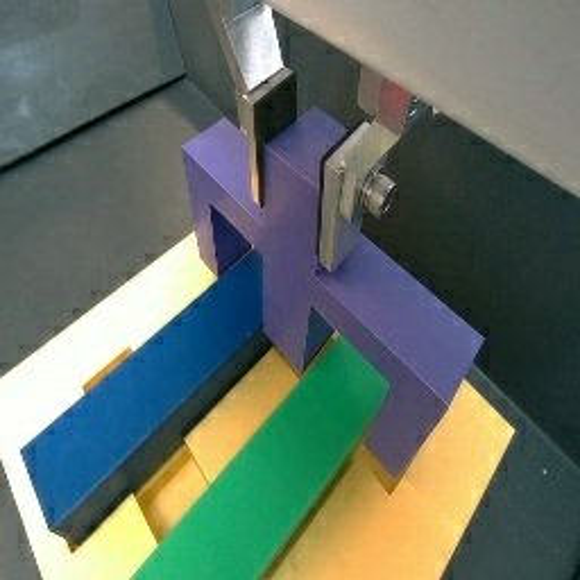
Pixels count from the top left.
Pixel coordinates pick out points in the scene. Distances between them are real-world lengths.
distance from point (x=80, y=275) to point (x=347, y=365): 25.4 cm
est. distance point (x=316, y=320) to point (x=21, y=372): 18.4 cm
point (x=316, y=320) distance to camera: 17.6 cm
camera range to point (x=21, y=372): 21.5 cm
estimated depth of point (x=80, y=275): 31.8 cm
